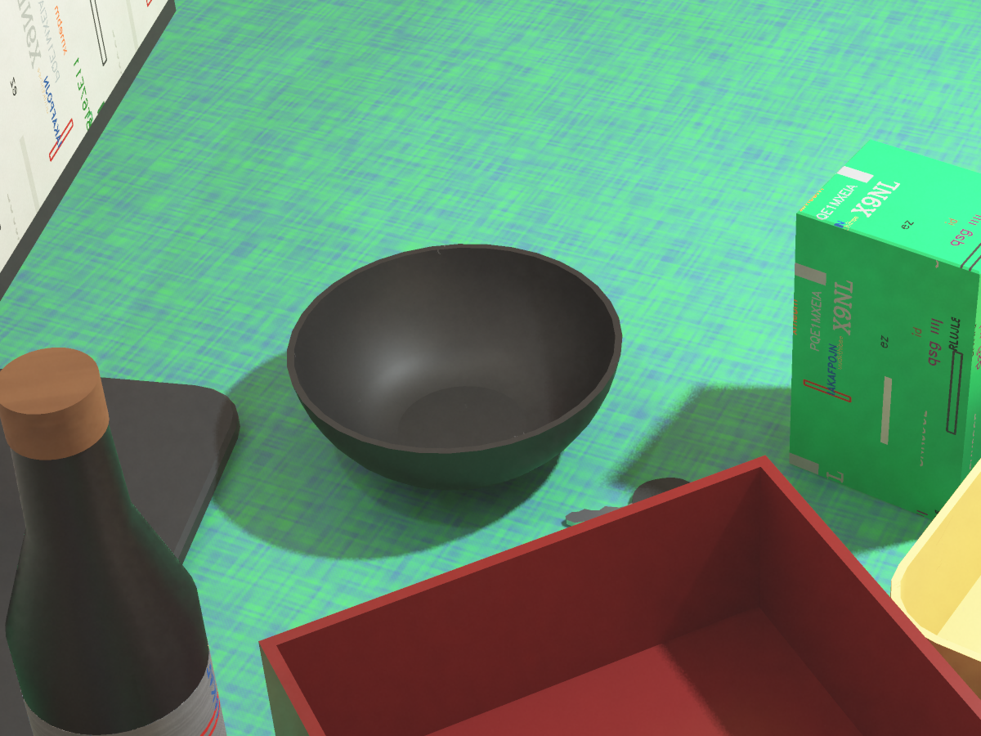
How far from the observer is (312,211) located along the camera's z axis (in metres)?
1.10

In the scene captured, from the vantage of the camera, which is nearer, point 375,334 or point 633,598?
point 633,598

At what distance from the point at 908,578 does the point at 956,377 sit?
0.09 m

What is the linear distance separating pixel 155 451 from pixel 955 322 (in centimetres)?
34.0

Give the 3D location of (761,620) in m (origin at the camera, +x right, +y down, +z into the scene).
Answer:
(0.104, 0.097, 0.863)

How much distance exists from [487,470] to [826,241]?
16.1 cm

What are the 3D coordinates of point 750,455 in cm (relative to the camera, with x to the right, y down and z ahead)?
(10.9, 3.7, 94.2)

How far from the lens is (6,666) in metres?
0.86

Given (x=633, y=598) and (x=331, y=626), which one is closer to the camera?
(x=331, y=626)

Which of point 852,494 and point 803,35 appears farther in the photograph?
point 803,35

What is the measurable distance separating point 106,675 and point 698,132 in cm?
55.4

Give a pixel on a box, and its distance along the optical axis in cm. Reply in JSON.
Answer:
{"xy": [889, 329], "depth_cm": 86.0}

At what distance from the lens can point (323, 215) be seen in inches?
43.24

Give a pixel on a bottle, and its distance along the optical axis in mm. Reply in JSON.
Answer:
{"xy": [95, 573], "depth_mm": 662}

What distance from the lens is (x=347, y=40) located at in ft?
4.03

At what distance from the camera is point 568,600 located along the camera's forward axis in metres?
0.82

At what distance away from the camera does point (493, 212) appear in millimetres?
1092

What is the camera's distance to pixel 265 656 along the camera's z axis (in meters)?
0.77

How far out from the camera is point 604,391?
90.8cm
